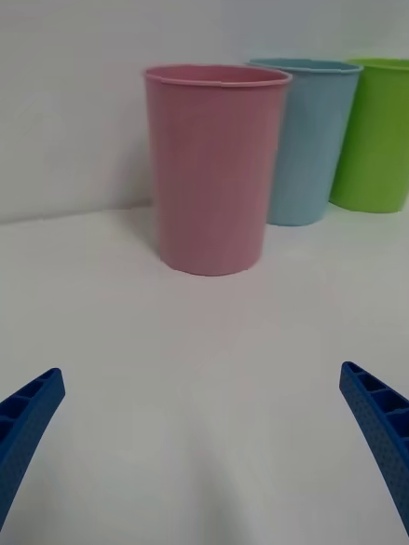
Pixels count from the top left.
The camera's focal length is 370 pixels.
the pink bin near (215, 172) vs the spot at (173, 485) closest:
The spot at (173, 485)
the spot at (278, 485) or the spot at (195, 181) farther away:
The spot at (195, 181)
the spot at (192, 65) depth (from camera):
17.9 inches
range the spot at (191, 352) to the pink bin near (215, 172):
7.4 inches
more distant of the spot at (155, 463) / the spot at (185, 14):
The spot at (185, 14)
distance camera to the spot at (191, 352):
13.8 inches
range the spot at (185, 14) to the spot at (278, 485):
22.5 inches
